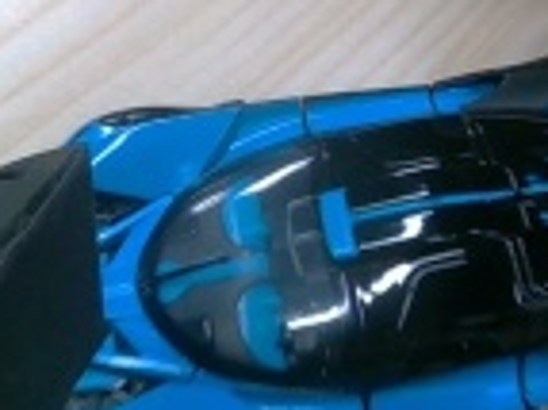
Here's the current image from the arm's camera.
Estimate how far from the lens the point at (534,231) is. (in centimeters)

That's 13.0 centimeters.

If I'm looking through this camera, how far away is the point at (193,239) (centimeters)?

13.9 centimeters.

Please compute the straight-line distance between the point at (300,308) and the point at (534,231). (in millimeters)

Estimated: 39 millimeters.

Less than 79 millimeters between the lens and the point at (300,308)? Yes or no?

No.

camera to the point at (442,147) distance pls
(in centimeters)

The camera is 13.7 centimeters from the point at (442,147).

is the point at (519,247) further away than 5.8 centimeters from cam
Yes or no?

Yes.

